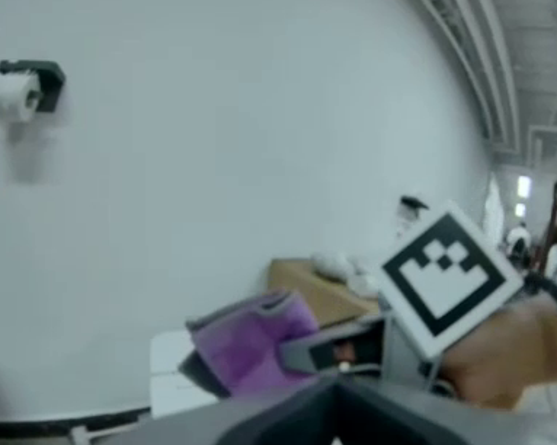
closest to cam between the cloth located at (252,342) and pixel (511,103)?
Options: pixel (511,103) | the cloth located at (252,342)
the cloth located at (252,342)
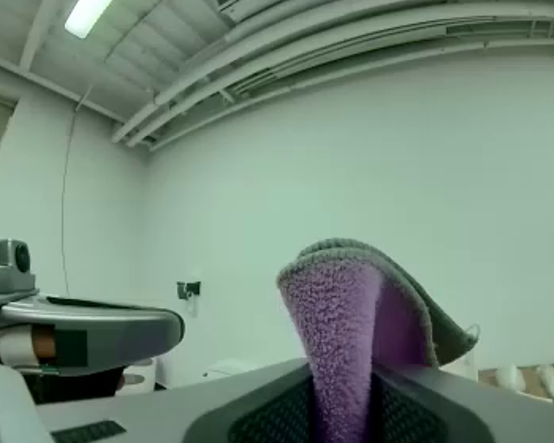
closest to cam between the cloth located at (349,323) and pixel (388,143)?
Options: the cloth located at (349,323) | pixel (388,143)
the cloth located at (349,323)
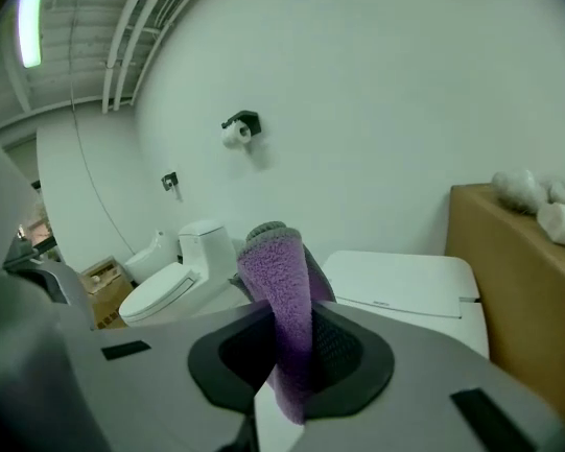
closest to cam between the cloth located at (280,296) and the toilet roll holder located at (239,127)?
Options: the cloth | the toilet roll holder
the cloth
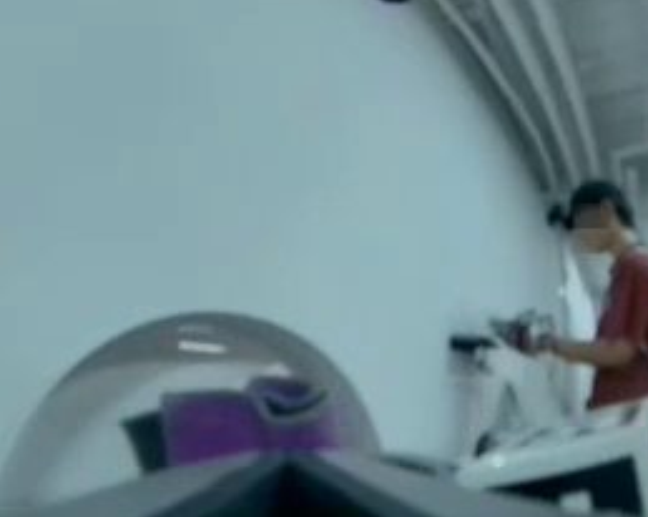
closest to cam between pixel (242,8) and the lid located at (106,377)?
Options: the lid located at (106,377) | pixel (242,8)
the lid located at (106,377)
